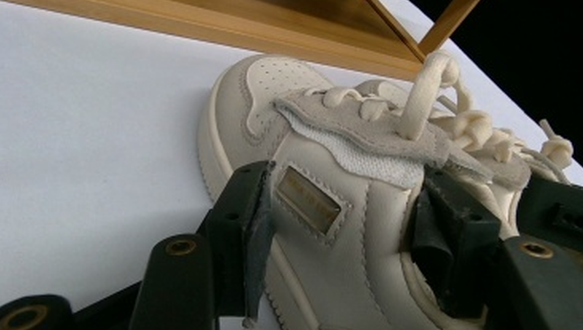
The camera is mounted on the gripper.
- How much distance separates the camera from pixel [357, 192]? Report lengths in cm. A rough figure will do.
- 9cm.
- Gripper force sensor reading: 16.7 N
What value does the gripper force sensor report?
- 16.7 N
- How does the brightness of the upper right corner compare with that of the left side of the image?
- The upper right corner is very dark, whereas the left side is considerably brighter.
- The small metal tag at pixel [309, 198] to pixel [144, 249], how far? Report lengths in cm. A rough figure will do.
- 6cm.
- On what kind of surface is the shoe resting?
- The shoe is resting on a smooth, plain white surface.
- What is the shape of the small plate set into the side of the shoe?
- Roughly rectangular
- Estimate the camera's range to the small metal tag at pixel [309, 198]. Report lengths in cm. A rough figure will do.
- 9cm.
